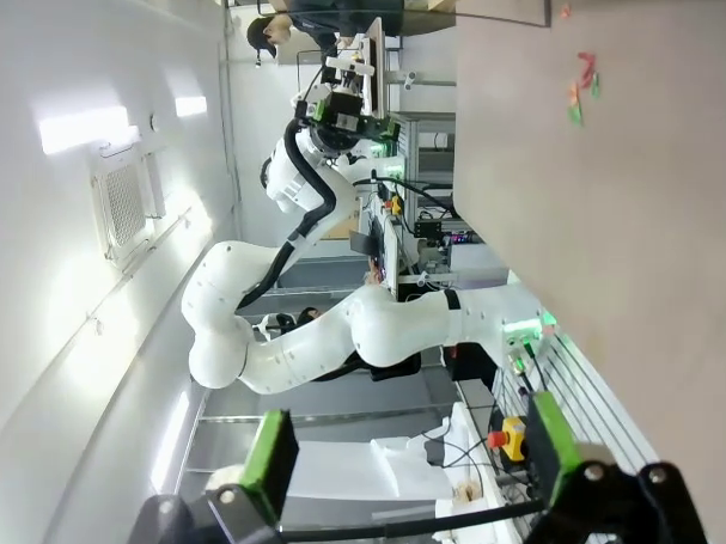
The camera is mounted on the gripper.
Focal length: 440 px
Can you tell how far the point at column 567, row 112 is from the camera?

0.45 metres

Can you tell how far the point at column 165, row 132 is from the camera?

3.36 metres

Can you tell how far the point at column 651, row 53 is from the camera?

0.28 metres

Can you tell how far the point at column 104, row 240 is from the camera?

2.40 metres

